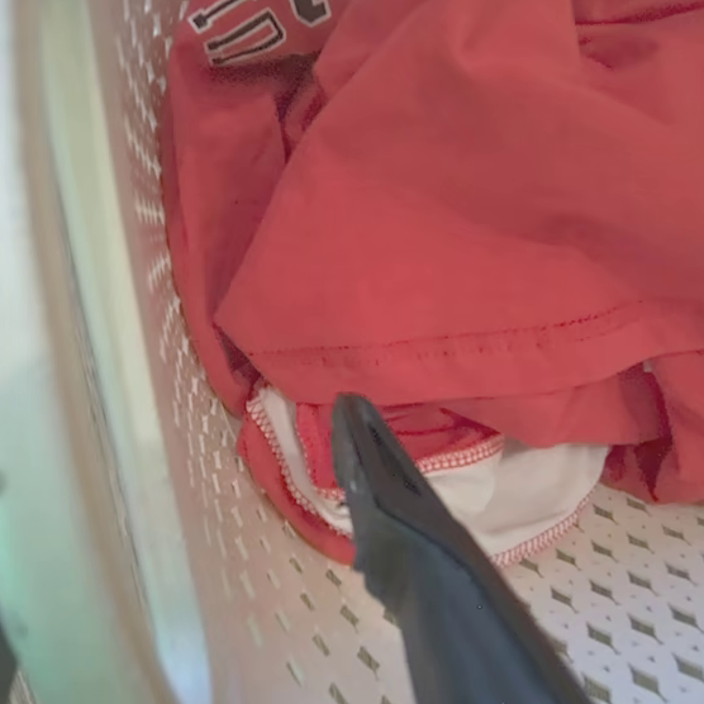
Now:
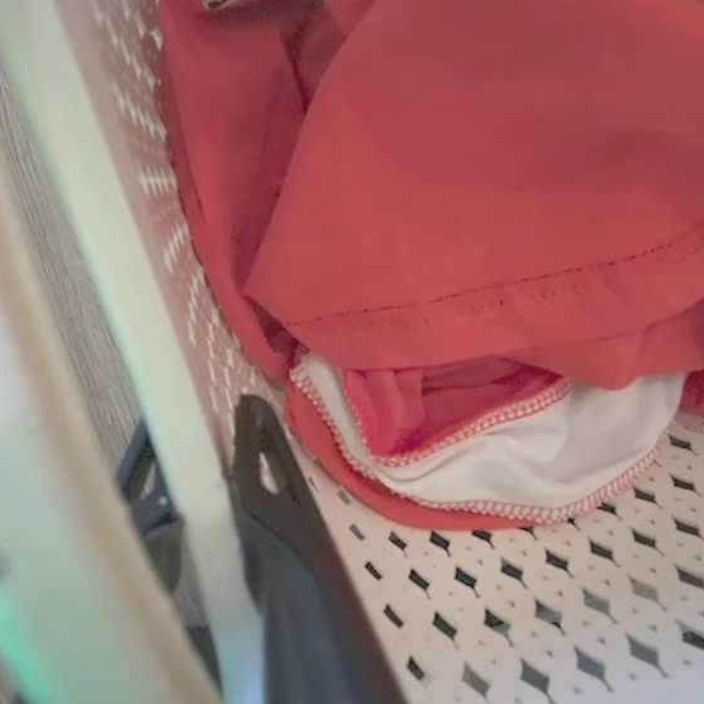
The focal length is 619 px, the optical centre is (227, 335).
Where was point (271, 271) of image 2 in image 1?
moved
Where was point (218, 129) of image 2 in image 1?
moved
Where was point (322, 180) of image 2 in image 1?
moved
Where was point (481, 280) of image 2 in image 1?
moved
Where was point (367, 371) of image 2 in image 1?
moved
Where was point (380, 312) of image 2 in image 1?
moved
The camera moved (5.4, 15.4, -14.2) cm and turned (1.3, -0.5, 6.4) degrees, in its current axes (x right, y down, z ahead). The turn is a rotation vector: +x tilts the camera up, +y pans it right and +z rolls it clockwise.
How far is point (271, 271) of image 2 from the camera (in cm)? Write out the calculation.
Match in image 1: it moved, so can't triangulate
Depth ≈ 15.0 cm
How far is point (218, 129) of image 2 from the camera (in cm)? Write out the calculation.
Match in image 1: it moved, so can't triangulate
Depth ≈ 15.7 cm
